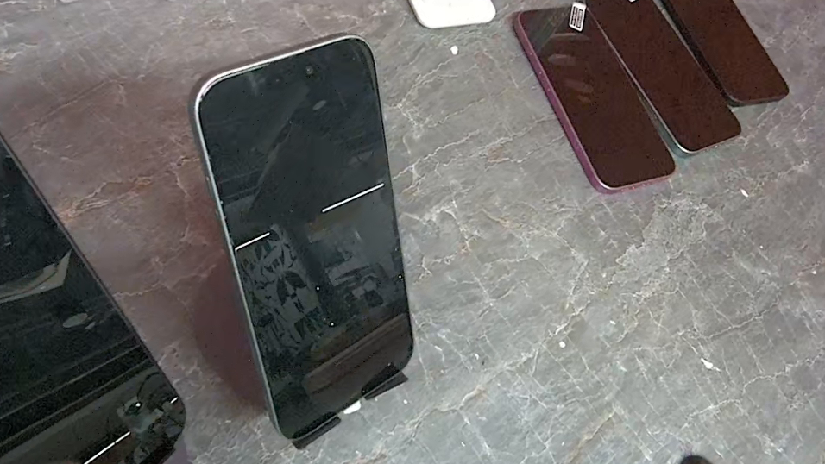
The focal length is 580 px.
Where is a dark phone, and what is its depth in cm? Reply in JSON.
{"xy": [592, 94], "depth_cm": 42.3}
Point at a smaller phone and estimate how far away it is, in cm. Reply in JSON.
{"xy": [684, 97], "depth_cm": 45.0}
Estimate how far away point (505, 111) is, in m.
0.41
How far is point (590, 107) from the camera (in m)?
0.42
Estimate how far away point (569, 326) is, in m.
0.34
